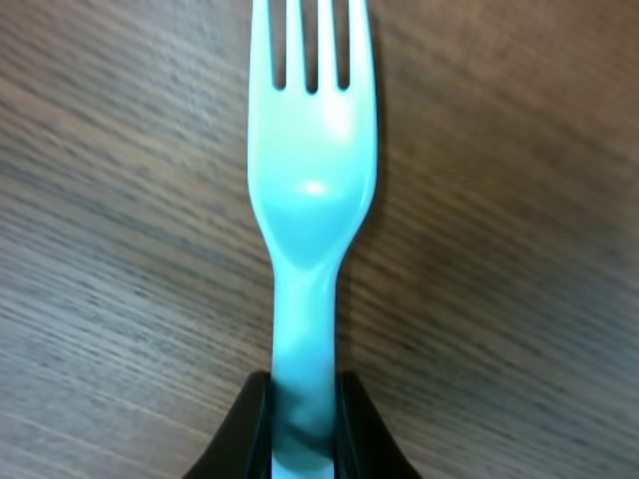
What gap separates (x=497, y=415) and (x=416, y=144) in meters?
0.071

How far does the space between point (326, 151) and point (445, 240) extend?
34mm

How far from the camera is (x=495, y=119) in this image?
0.311 feet

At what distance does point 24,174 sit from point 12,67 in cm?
2.4

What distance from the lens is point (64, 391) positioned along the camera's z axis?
110 millimetres

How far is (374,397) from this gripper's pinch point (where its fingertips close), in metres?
0.023

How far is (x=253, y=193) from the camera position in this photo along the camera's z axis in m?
0.094

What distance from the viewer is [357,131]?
0.297ft

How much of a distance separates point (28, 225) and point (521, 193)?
0.115 meters

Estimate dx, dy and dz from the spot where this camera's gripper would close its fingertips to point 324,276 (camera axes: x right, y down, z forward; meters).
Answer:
(0.004, -0.026, -0.002)

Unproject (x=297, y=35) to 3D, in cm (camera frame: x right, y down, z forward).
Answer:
(-0.5, -4.2, 8.9)

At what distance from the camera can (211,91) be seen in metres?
0.094

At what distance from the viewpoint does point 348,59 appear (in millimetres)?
91

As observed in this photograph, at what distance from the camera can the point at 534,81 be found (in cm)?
9.3

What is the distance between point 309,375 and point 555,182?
0.227 ft

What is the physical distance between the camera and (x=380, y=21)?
0.091 m

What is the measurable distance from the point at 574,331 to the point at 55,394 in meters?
0.132

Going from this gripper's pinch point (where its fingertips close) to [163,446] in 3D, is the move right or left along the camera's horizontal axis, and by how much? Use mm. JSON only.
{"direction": "left", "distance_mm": 38}

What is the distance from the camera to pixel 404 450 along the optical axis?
11.2 centimetres

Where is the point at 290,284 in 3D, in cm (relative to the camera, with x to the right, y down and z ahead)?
(-0.6, 1.0, 9.3)

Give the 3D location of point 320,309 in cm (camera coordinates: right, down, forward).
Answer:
(0.0, 1.5, 9.3)

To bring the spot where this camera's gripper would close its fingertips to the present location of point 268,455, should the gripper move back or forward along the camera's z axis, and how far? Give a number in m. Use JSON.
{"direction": "back", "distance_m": 0.019}
